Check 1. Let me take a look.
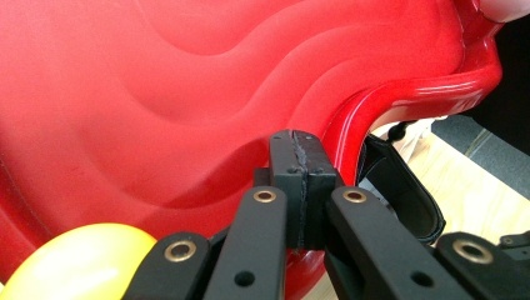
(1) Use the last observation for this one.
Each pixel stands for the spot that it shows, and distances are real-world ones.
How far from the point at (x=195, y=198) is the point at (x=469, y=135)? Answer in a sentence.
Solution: From the point at (x=469, y=135) to the point at (x=195, y=198) it is 184.8 centimetres.
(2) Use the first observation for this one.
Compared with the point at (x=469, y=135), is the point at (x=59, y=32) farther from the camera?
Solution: nope
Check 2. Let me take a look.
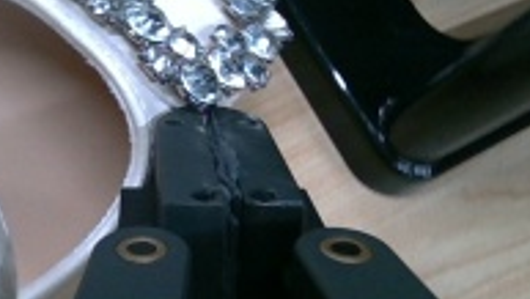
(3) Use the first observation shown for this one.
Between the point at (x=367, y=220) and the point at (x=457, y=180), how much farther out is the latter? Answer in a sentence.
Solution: The depth gap between the point at (x=367, y=220) and the farther point at (x=457, y=180) is 43.3 centimetres.
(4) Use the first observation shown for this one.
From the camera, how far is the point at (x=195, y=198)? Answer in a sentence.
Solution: Along the camera's viewing axis, the point at (x=195, y=198) is 12.1 centimetres out.
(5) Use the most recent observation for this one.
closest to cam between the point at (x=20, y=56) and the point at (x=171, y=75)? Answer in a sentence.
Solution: Comparing how far the point at (x=20, y=56) and the point at (x=171, y=75) are from the camera, the nearer is the point at (x=171, y=75).
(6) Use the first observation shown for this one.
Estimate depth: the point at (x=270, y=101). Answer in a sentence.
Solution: The point at (x=270, y=101) appears at a camera distance of 12.9 centimetres.
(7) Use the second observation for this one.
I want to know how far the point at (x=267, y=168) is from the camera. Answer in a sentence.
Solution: The estimated depth of the point at (x=267, y=168) from the camera is 9.3 centimetres.
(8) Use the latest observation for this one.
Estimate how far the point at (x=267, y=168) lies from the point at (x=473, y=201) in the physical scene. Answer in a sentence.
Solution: The direct distance between the point at (x=473, y=201) and the point at (x=267, y=168) works out to 9.8 centimetres.
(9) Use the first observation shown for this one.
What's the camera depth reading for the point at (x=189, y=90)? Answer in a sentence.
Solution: The camera is separated from the point at (x=189, y=90) by 12.0 centimetres.
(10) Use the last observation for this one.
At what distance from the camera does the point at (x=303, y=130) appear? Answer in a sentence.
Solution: Judging by eye, the point at (x=303, y=130) is 16.0 centimetres from the camera.
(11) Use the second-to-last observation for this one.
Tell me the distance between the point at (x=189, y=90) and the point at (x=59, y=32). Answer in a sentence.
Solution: In the real scene, the point at (x=189, y=90) and the point at (x=59, y=32) are separated by 5.0 centimetres, point to point.
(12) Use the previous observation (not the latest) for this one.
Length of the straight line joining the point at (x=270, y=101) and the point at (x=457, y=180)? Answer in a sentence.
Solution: The Euclidean distance from the point at (x=270, y=101) to the point at (x=457, y=180) measures 51.3 centimetres.
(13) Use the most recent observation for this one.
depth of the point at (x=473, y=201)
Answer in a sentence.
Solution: The image puts the point at (x=473, y=201) at a depth of 17.4 centimetres.
